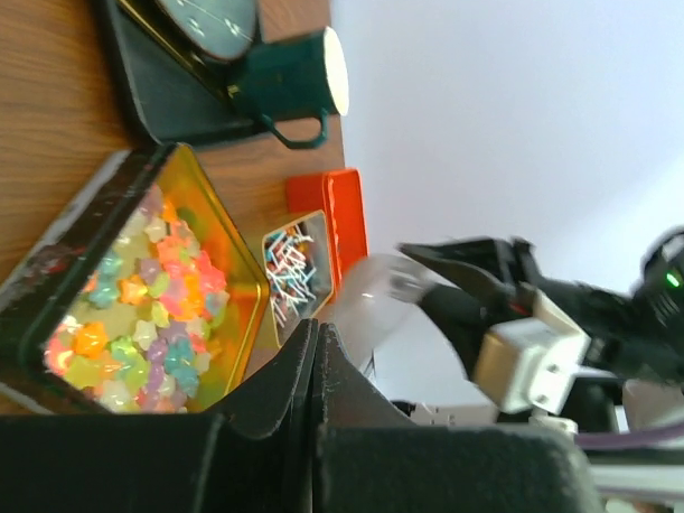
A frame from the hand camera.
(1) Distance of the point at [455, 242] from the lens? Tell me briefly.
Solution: 371mm or so.
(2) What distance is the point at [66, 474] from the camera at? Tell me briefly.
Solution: About 31mm.
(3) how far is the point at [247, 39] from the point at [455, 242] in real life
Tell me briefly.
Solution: Around 292mm, point to point.
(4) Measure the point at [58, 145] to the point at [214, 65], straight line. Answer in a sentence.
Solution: My estimate is 203mm.
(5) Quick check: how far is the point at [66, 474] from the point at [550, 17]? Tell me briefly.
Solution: Close to 974mm.
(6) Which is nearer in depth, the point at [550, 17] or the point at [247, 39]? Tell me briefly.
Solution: The point at [247, 39].
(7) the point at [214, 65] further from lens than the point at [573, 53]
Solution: no
